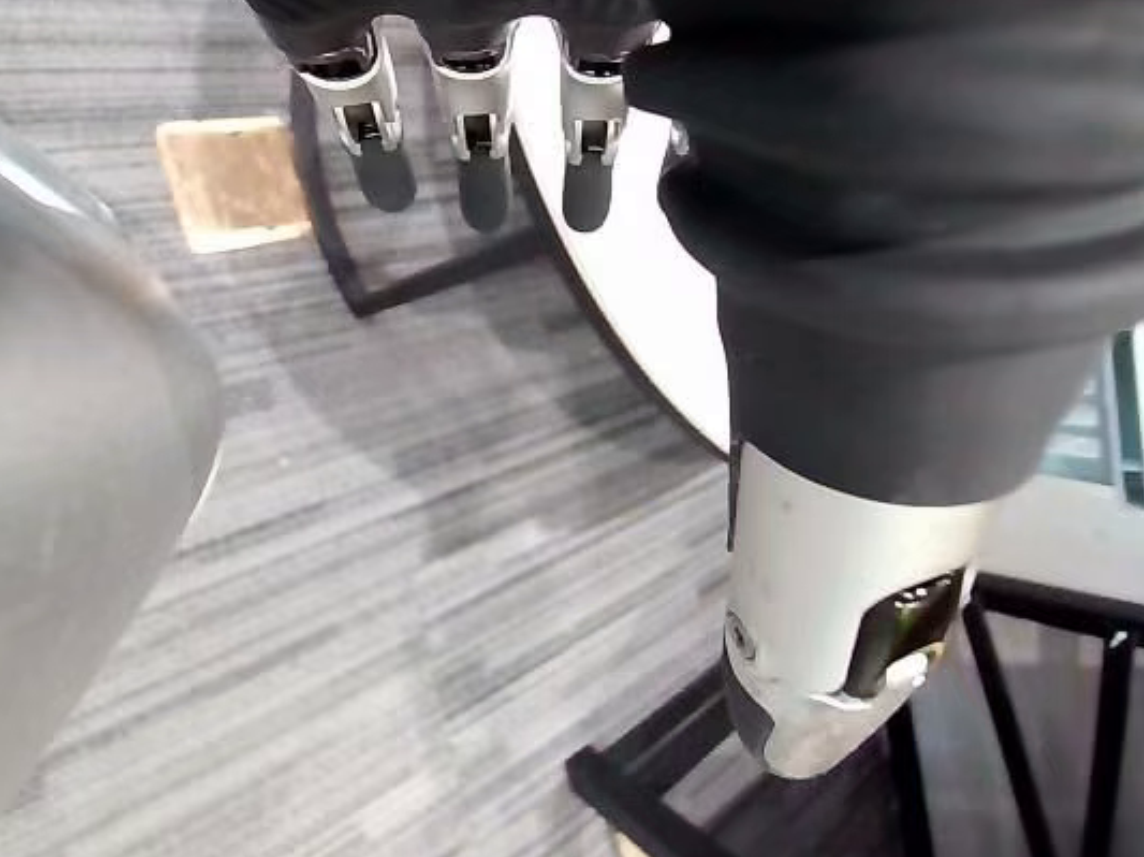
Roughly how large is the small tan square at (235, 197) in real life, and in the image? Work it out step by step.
Real span ≈ 10.3 cm
Opposite edges: (219, 118), (246, 246)
Span in pixels = √((246 - 219)² + (246 - 118)²) = 131 px
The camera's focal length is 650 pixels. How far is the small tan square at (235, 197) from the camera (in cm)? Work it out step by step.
Depth = focal length × real span / span in pixels = 650 × 10.3 / 131 = 51.1 cm
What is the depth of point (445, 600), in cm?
57.9
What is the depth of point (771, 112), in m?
0.054
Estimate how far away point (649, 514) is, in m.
0.699
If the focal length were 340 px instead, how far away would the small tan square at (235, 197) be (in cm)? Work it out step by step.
Depth = focal length × real span / span in pixels = 340 × 10.3 / 131 = 26.7 cm
